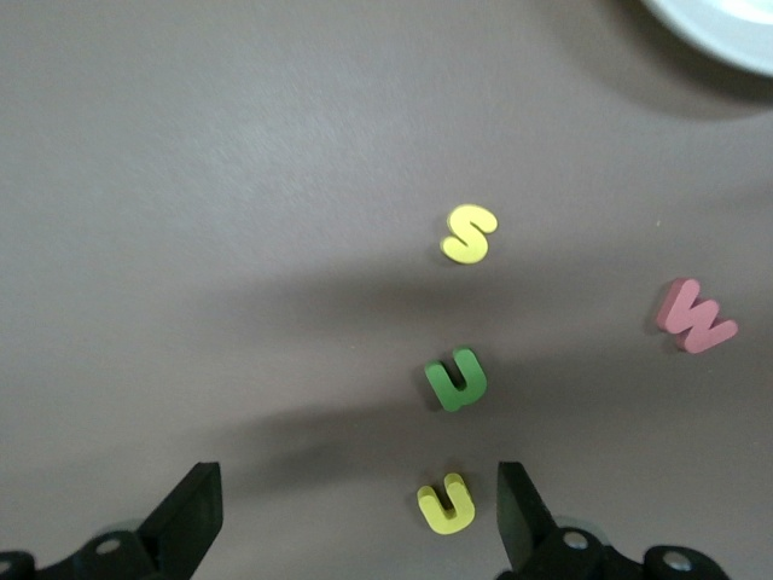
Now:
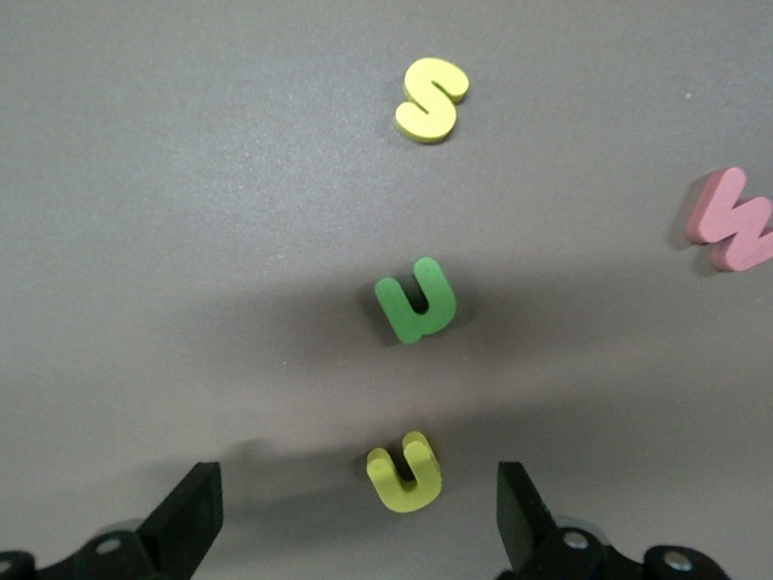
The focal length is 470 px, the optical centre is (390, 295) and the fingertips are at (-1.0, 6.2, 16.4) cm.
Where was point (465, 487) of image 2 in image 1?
[492, 513]
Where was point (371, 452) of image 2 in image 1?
[420, 489]
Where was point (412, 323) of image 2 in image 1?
[454, 397]
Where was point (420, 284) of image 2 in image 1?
[460, 368]
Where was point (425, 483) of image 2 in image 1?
[463, 512]
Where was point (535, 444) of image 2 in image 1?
[546, 481]
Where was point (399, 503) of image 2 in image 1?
[442, 526]
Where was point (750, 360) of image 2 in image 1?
[704, 415]
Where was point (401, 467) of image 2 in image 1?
[443, 499]
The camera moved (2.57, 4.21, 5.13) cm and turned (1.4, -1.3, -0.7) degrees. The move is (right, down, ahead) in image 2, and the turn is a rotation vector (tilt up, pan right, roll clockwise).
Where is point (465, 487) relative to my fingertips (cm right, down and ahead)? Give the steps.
In image 1: (492, 513)
Lens distortion: small
Corrected for the turn = (492, 513) rotated by (-1.4, 1.3, 0.7) degrees = (502, 530)
Parallax in y = 530 - 487 = 43 px
Pixels from centre = 530 - 295 = 235 px
Depth = (focal length * move down - pixels from centre * move ahead) / parallax = (470 * 4.21 - 235 * 5.13) / 43 = (1978.7 - 1205.55) / 43 = 773.15 / 43 = 18.0 cm
Right of the camera = (x - centre x) * depth / focal length = (465 - 390) * 18.0 / 470 = 2.9 cm
Down from the camera = (y - centre y) * depth / focal length = (487 - 295) * 18.0 / 470 = 7.4 cm
From the fingertips = (right, down, depth) - fingertips = (2.9, 7.4, 18.0) - (-1.0, 6.2, 16.4) = (3.9, 1.2, 1.6) cm
Between the fingers? maybe
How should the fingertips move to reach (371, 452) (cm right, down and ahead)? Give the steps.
In image 1: (420, 489)
Lens distortion: small
Corrected for the turn = (420, 489) rotated by (-1.4, 1.3, 0.7) degrees = (429, 503)
Parallax in x = 429 - 371 = 58 px
Pixels from centre = 429 - 390 = 39 px
Depth = (focal length * move right - pixels from centre * move ahead) / parallax = (470 * 2.57 - 39 * 5.13) / 58 = (1207.9 - 200.07) / 58 = 1007.83 / 58 = 17.4 cm
Right of the camera = (x - centre x) * depth / focal length = (371 - 390) * 17.4 / 470 = -0.7 cm
Down from the camera = (y - centre y) * depth / focal length = (452 - 295) * 17.4 / 470 = 5.8 cm
From the fingertips = (right, down, depth) - fingertips = (-0.7, 5.8, 17.4) - (-1.0, 6.2, 16.4) = (0.3, -0.4, 1.0) cm
Between the fingers? maybe
